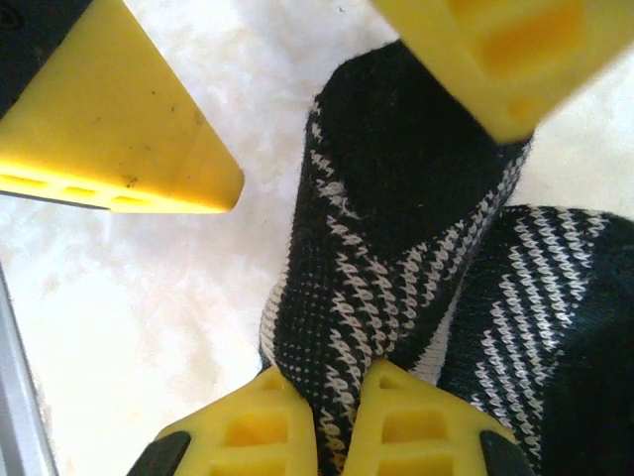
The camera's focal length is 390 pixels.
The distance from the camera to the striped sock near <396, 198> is 80 mm.
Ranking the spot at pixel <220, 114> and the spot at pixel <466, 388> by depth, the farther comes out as the spot at pixel <220, 114>.
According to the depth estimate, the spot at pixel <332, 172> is 81 mm from the camera.
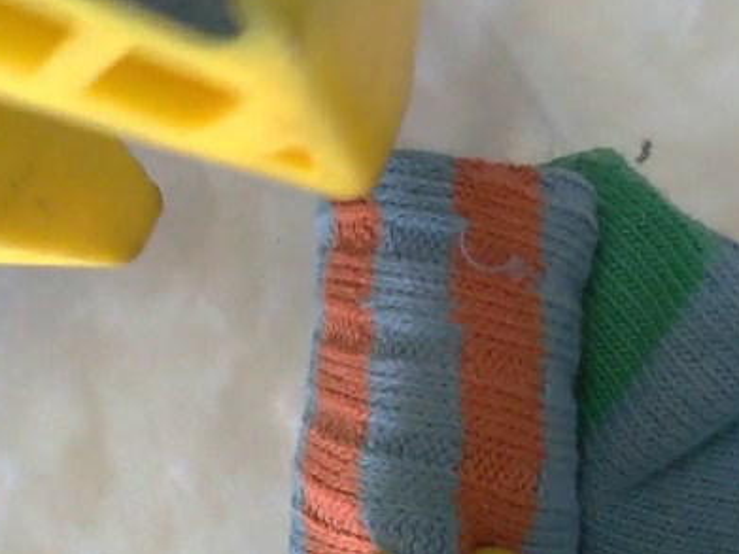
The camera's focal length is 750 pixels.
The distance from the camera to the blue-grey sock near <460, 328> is 93 mm.
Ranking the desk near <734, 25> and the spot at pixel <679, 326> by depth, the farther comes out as the desk near <734, 25>.
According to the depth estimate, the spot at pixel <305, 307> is 137 mm from the camera.
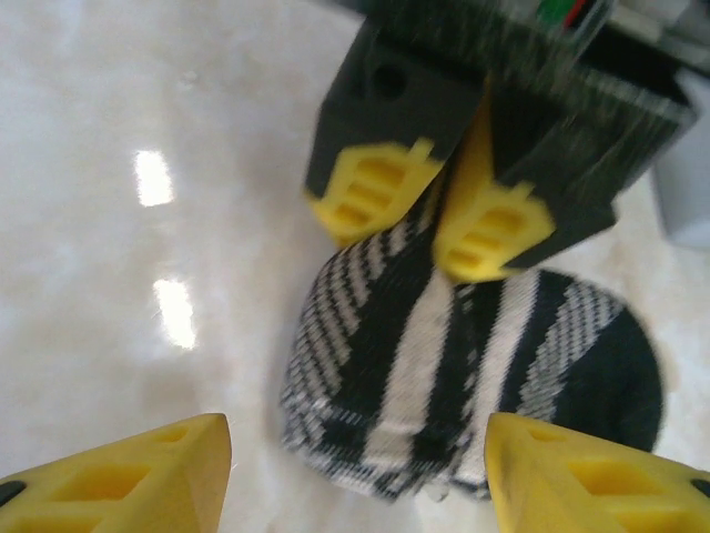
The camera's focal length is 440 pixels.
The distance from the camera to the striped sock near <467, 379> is 113 mm.
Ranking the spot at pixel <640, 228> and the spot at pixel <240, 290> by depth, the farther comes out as the spot at pixel <640, 228>.
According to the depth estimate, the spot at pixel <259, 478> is 125 mm from the camera.
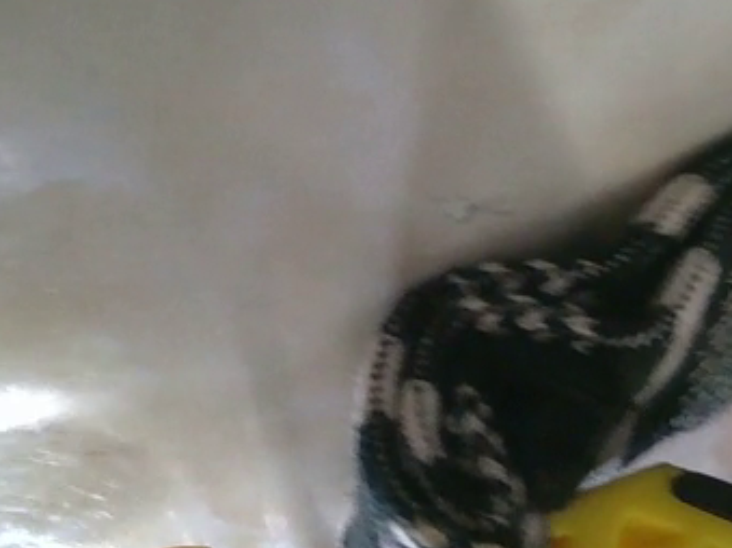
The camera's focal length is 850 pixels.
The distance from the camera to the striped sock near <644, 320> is 103 mm.
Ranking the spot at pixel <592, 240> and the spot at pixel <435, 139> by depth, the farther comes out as the spot at pixel <592, 240>.
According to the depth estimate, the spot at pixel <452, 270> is 97 mm from the camera.
